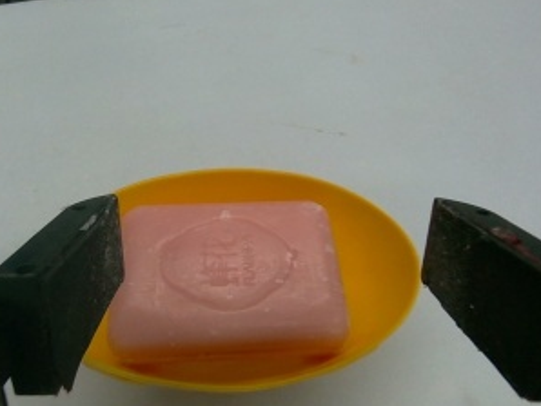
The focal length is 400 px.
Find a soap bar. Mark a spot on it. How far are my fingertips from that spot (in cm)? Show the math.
Where the fingertips would meet: pixel (267, 222), depth ~ 11.4 cm
Soap bar: pixel (229, 292), depth ~ 12.3 cm
Forward = object depth - fingertip depth = 12.3 - 11.4 = 0.9 cm
Right of the fingertips ~ -1.1 cm
Down from the fingertips ~ 2.3 cm
Straight-line distance = sqrt(forward**2 + right**2 + down**2) = sqrt(0.9**2 + (-1.1)**2 + 2.3**2) = 2.7 cm
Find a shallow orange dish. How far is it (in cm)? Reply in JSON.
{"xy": [374, 247], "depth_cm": 14.7}
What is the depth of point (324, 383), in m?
0.163
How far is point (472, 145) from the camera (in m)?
0.230
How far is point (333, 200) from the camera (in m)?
0.151
